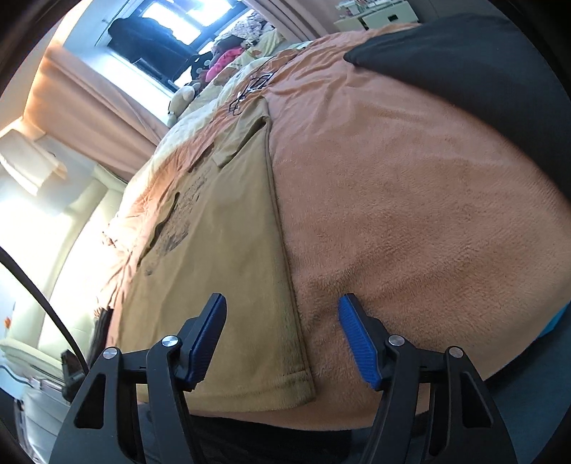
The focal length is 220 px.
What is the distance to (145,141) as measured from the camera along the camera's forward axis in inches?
59.54

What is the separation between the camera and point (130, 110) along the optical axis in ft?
4.153

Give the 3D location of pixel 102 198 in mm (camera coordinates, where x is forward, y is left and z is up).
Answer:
(1583, 1722, 339)

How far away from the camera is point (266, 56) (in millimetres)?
1248

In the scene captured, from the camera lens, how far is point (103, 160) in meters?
1.551

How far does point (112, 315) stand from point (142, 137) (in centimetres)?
145.0

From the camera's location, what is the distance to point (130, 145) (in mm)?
1514

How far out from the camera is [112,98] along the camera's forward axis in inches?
44.74

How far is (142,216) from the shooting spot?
120.8cm

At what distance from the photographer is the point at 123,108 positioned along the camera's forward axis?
1228mm

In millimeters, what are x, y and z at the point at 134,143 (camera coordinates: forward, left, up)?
(1506, 1297, 789)

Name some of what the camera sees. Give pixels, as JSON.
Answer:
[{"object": "black folded garment", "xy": [482, 71]}, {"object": "shirt", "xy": [221, 250]}, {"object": "blanket", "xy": [410, 213]}]
